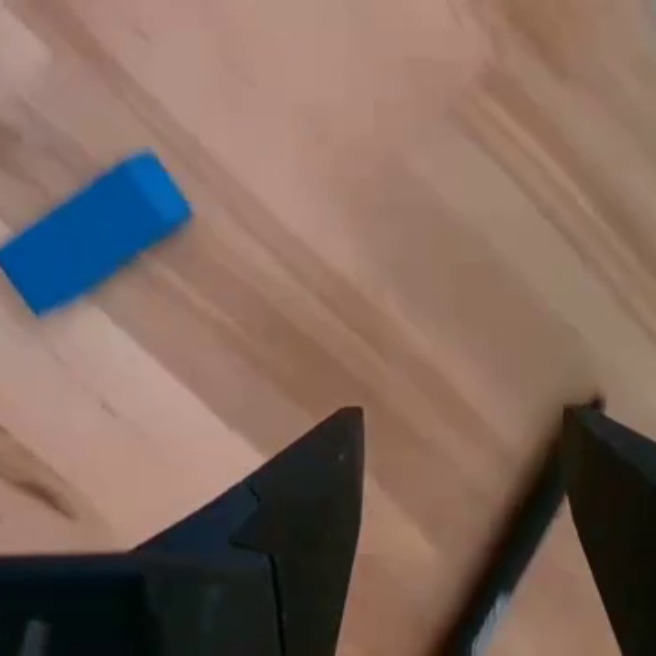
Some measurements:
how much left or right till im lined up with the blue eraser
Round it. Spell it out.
Nine centimetres left
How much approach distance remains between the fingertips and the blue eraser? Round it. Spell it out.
Six centimetres
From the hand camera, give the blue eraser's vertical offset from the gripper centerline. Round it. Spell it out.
Three centimetres up
